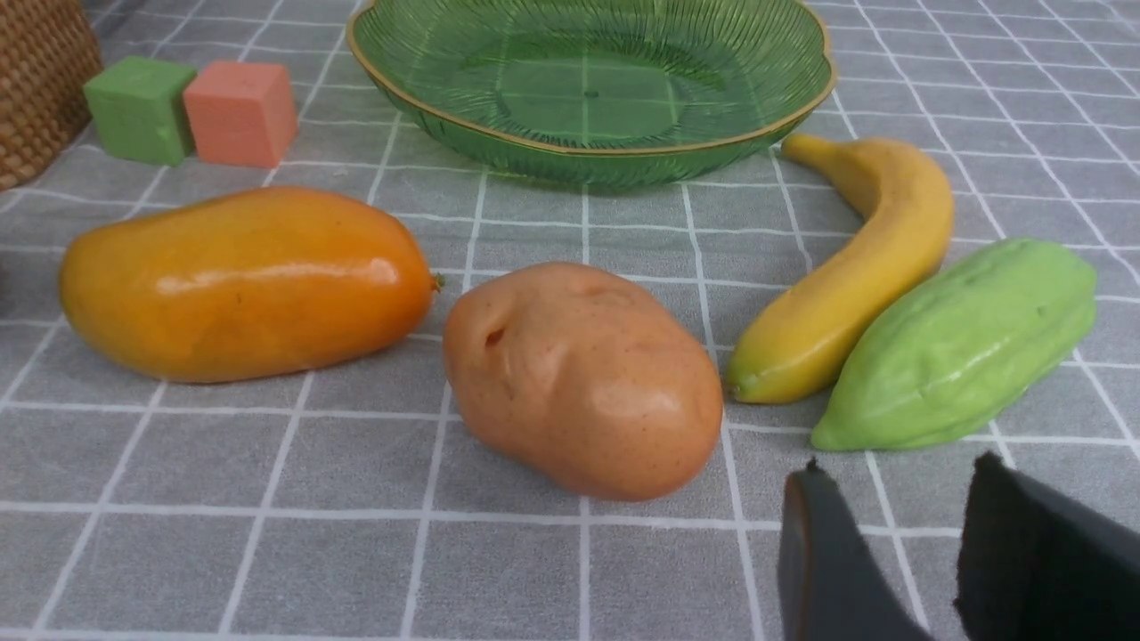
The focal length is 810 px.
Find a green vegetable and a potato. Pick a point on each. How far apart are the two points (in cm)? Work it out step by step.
Green vegetable: pixel (987, 326), depth ≈ 26.1 cm
Potato: pixel (583, 377), depth ≈ 21.8 cm
Difference across the image ≈ 13.0 cm
Depth difference = 26.1 - 21.8 = 4.3 cm
Straight-line distance = √(difference across the image² + depth difference²) = √(13.0² + 4.3²) = 13.7 cm
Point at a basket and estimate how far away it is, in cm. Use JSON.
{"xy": [49, 52], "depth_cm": 36.7}
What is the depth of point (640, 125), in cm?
43.0
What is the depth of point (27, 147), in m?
0.358
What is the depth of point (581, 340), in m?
0.224
